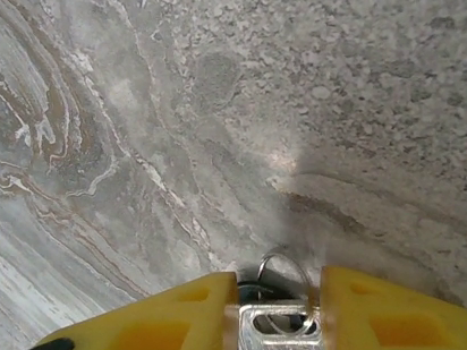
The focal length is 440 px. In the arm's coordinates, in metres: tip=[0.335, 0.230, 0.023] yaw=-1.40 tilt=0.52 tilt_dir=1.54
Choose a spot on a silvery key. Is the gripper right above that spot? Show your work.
Silvery key: pixel (279, 335)
Going straight down, the gripper lands at: (295, 269)
Error right in the picture ≈ -0.002 m
Error up in the picture ≈ -0.017 m
Picture right, in the arm's axes = (cos(yaw), sin(yaw)) = (cos(-1.40), sin(-1.40)) = (0.170, -0.985)
Picture up, in the arm's axes = (-sin(yaw), cos(yaw)) = (0.985, 0.170)
Move = error right × picture right + error up × picture up = -0.002 × (0.170, -0.985) + (-0.017) × (0.985, 0.170) = (-0.017, -0.001) m
Goal = tip + move = (0.335, 0.230) + (-0.017, -0.001) = (0.318, 0.229) m
Length of the move = √((-0.017)² + (-0.001)²) = 0.017 m
Lined up (within 0.02 m)? 0.017 < 0.02, so yes
